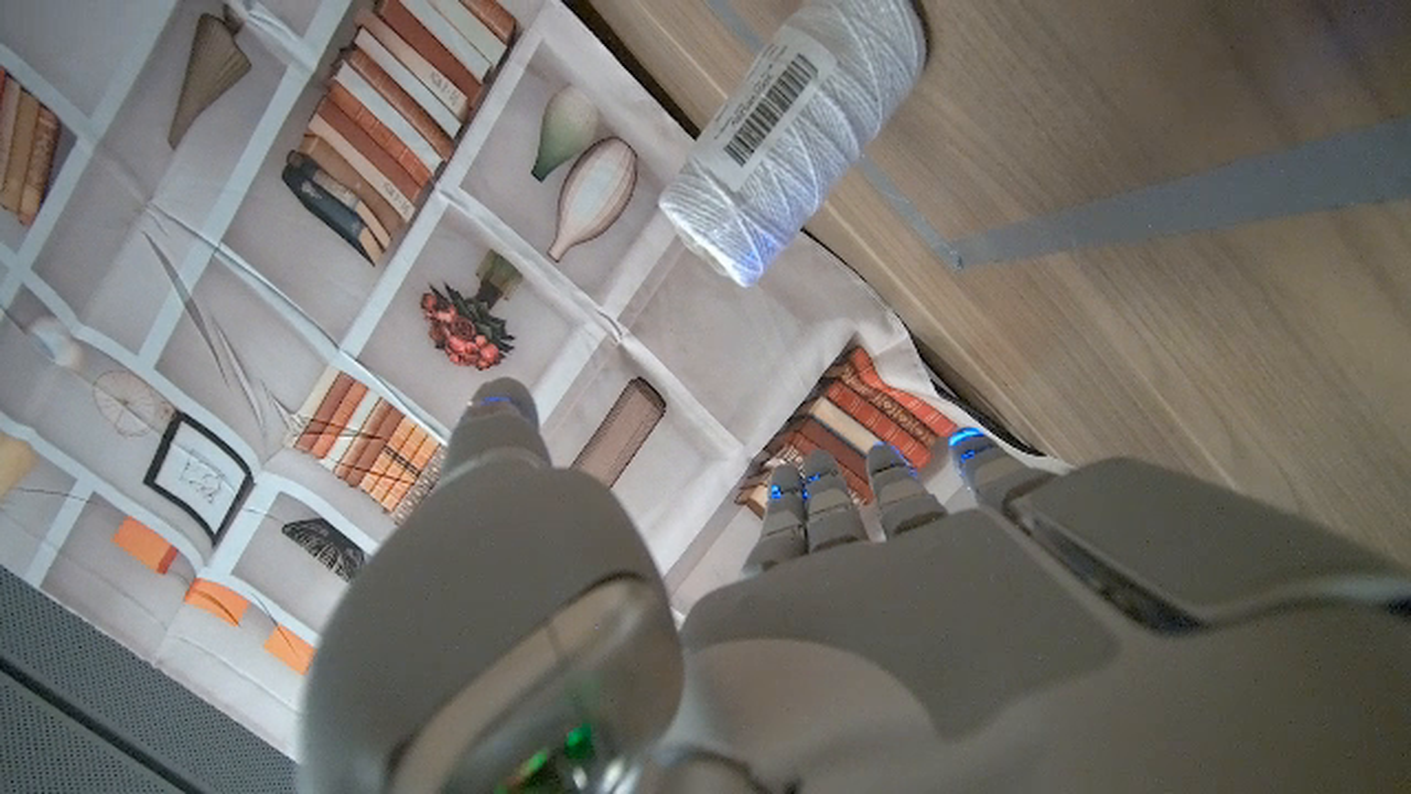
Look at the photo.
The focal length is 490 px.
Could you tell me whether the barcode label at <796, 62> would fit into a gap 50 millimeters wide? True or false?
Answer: True.
